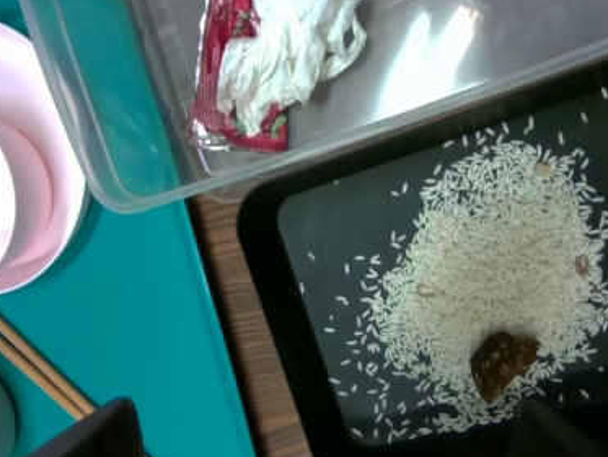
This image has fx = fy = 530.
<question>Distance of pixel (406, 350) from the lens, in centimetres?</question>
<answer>31.8 centimeters</answer>
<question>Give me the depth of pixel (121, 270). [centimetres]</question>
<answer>36.7 centimeters</answer>
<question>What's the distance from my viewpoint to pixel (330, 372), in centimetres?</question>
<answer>33.4 centimeters</answer>
